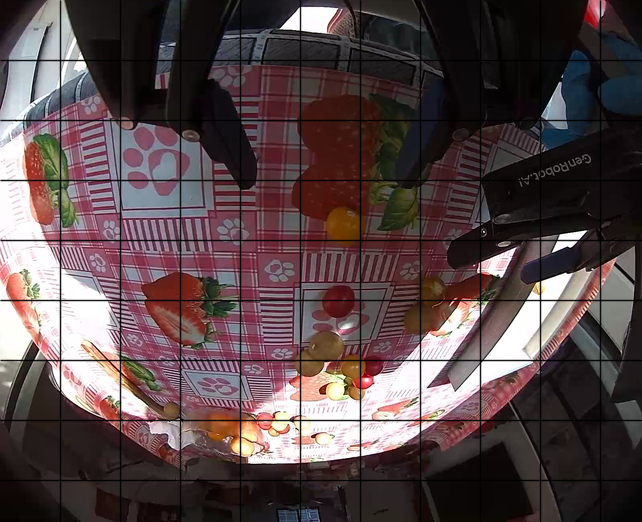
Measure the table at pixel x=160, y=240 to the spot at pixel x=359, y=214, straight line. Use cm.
About 12.8 centimeters.
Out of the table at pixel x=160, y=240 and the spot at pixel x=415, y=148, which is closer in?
The spot at pixel x=415, y=148.
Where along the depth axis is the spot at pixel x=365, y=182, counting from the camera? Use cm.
About 13.8 centimeters.
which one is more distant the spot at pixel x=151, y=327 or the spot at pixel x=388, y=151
The spot at pixel x=151, y=327.
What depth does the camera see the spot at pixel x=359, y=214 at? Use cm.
About 13.8 centimeters.
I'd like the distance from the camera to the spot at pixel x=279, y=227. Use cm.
About 14.5 centimeters.
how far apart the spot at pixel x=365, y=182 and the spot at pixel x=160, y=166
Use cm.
About 12.0 centimeters.
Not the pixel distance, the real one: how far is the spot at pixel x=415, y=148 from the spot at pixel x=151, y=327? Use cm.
About 23.6 centimeters.
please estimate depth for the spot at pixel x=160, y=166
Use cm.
About 11.2 centimeters.
